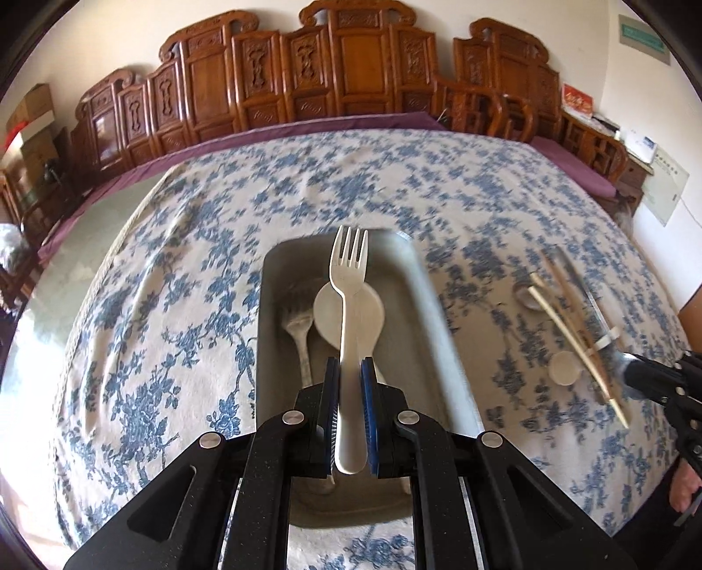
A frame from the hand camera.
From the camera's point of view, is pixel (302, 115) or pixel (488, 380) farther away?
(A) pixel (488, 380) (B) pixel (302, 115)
B
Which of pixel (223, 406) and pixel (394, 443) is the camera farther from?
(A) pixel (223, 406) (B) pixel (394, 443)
A
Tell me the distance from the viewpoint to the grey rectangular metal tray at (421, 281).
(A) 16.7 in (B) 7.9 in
B
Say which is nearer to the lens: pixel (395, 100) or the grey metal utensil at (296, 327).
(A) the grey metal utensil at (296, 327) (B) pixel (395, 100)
A
